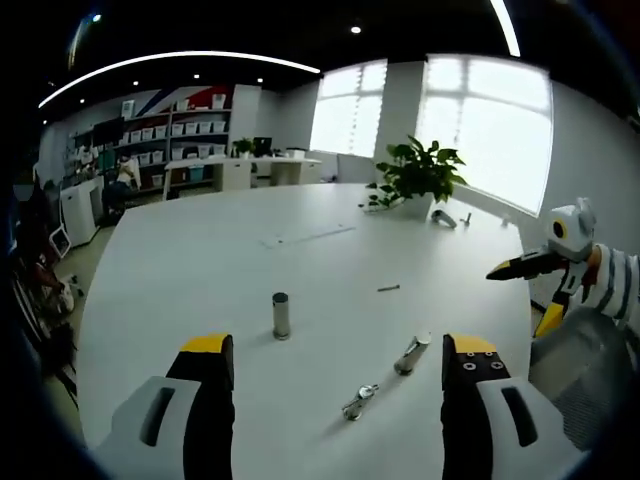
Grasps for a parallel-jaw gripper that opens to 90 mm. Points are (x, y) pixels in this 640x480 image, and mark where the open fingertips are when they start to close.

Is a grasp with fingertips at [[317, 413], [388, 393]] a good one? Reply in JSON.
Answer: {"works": true}

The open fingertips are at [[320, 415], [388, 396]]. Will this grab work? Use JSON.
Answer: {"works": true}

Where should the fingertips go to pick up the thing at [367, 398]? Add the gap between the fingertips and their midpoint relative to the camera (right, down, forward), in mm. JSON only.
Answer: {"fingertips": [[349, 390], [362, 420]], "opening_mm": 35, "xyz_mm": [19, 146, 153]}

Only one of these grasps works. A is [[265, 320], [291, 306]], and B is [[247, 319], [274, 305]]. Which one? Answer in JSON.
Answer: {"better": "A", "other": "slips"}

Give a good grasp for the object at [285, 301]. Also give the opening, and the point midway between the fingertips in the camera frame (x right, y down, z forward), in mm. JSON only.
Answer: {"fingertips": [[265, 315], [297, 315]], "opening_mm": 40, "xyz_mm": [-65, 87, 244]}

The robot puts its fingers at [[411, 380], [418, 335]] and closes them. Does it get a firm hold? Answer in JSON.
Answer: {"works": true}

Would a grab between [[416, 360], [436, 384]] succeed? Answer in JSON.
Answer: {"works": false, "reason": "finger_hits_object"}

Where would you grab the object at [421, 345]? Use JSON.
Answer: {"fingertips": [[399, 344], [416, 368]]}

